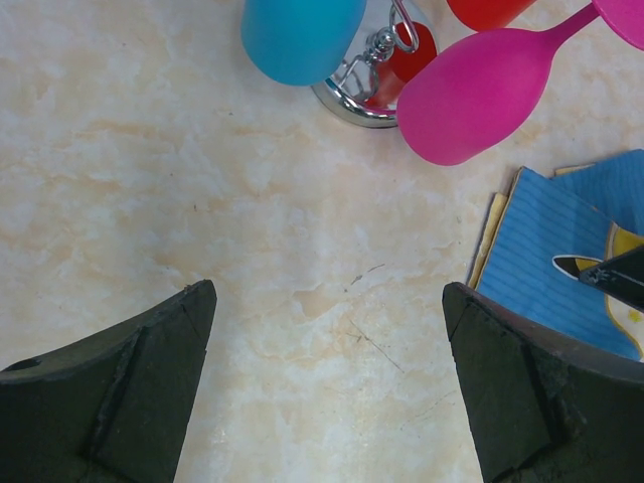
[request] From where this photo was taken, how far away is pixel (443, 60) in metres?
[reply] About 0.264 m
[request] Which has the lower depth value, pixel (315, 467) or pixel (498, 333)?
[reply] Pixel (498, 333)
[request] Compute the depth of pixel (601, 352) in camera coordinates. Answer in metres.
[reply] About 0.080 m
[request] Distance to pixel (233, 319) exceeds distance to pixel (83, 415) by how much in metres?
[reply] About 0.270 m
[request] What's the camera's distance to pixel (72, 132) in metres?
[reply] About 0.318 m
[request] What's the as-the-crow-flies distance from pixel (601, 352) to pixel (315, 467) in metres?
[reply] About 0.330 m
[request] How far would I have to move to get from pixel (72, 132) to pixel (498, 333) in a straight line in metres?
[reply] About 0.351 m
